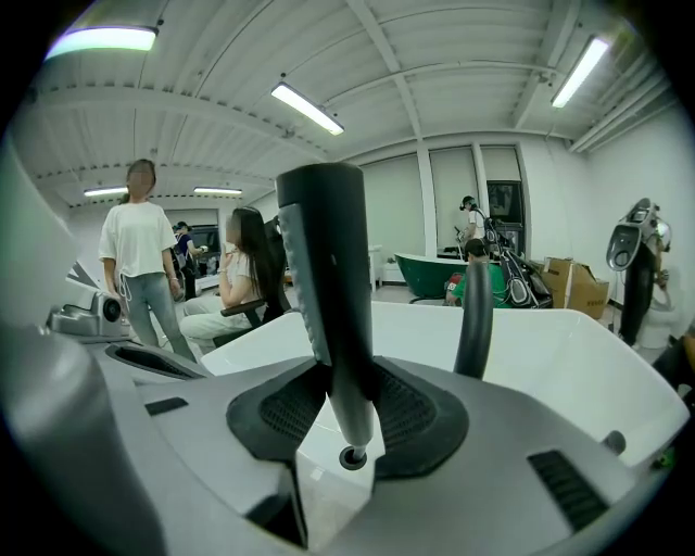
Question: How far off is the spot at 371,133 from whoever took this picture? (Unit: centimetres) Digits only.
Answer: 246.4

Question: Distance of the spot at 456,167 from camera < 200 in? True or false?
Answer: True.

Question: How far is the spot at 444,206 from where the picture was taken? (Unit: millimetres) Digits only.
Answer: 2686

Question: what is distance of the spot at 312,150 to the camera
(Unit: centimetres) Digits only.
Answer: 269.9

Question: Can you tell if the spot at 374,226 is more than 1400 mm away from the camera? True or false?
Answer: True.

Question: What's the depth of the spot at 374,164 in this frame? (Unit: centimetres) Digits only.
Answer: 306.2

